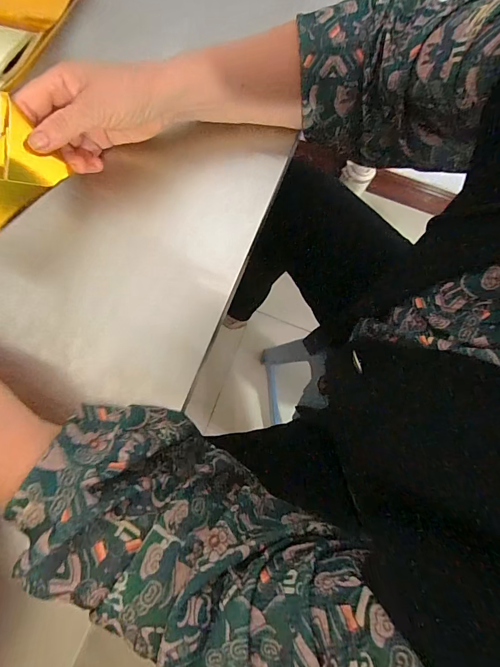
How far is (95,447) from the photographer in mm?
246

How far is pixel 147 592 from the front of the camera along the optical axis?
0.22 m

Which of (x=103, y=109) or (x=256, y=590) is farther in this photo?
(x=103, y=109)

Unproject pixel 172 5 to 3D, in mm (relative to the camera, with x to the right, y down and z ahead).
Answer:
(-100, -420, 425)

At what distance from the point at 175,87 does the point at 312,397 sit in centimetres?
47.0

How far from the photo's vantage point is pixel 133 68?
276mm

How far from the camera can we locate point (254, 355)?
3.474 feet

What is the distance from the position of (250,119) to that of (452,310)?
24.9 cm

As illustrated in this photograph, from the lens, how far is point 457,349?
0.771 feet

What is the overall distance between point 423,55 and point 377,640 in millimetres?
361

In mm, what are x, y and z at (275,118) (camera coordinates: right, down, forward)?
(23, -211, 342)

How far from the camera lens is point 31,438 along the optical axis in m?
0.23

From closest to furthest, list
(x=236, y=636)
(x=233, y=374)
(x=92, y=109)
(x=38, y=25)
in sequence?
1. (x=236, y=636)
2. (x=92, y=109)
3. (x=38, y=25)
4. (x=233, y=374)

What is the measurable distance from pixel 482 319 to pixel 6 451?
0.31 meters

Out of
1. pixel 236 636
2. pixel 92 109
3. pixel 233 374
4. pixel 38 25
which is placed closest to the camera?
pixel 236 636

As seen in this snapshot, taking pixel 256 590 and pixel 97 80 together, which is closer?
pixel 256 590

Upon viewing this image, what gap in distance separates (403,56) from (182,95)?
0.18 metres

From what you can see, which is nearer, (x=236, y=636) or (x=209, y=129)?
(x=236, y=636)

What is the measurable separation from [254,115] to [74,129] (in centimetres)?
16.5

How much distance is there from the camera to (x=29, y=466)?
22.0cm

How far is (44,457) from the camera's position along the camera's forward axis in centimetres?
22.1

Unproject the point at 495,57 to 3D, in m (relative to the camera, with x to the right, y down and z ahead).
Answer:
(0.159, -0.182, 0.235)

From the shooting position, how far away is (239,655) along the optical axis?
206 mm
